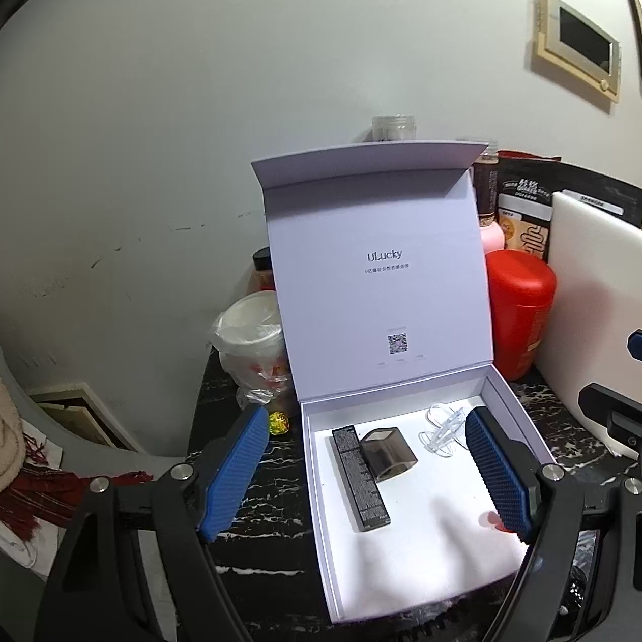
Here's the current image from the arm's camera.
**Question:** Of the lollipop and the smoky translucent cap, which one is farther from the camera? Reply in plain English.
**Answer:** Farther: the lollipop

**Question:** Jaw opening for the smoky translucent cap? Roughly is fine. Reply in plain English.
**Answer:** 0.04 meters

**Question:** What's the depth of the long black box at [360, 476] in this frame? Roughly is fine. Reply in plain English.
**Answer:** 0.28 meters or so.

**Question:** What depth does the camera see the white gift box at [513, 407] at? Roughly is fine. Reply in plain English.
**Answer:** That's 0.30 meters.

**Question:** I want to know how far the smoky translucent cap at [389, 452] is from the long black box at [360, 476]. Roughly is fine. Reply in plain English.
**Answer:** They're about 0.04 meters apart.

